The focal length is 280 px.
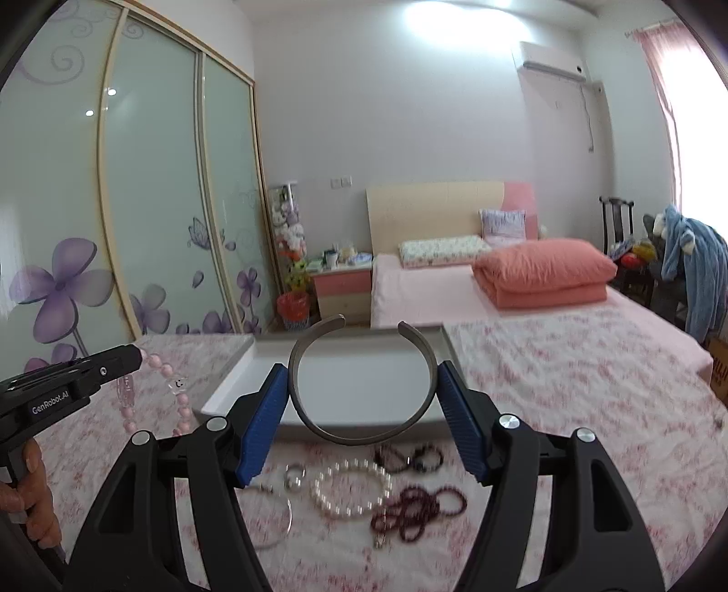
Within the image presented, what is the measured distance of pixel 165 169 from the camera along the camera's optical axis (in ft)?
3.523

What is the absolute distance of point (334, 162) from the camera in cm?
217.6

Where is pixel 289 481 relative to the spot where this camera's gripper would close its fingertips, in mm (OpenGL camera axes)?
(-73, -144, -95)

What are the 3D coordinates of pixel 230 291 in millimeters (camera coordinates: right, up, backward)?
(-856, 29, -1674)

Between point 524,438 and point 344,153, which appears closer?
point 524,438

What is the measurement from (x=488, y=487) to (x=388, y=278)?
1.614 metres

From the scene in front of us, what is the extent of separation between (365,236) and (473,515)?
90.93 inches

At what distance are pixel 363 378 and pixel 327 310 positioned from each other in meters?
1.865

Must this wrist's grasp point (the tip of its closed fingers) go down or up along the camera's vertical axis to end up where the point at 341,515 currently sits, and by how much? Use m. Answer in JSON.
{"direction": "down", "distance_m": 0.151}

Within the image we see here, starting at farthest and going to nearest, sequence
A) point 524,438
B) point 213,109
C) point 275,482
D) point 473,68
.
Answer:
point 473,68
point 213,109
point 275,482
point 524,438

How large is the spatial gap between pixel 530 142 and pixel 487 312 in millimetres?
1943

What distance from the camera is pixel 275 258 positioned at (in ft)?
8.002

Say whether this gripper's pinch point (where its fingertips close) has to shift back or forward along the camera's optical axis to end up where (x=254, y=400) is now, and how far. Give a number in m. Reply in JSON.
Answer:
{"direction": "back", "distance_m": 0.043}

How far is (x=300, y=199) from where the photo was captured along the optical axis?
7.520 feet

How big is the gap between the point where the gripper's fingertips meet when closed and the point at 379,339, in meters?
0.321

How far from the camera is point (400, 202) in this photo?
2194mm

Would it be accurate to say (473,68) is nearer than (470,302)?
No

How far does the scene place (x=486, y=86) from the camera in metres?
1.826

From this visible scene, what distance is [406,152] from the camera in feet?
6.937

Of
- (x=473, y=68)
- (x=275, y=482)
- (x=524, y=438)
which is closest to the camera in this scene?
(x=524, y=438)

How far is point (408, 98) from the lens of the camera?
194.4cm

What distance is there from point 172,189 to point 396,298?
4.423 ft

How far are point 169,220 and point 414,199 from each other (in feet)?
5.870

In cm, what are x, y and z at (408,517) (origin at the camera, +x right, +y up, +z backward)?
(3.7, -18.2, -17.6)

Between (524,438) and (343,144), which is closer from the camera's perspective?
(524,438)

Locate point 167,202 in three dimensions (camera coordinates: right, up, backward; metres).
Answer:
(-1.000, 0.474, -1.122)

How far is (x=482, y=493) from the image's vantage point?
184mm
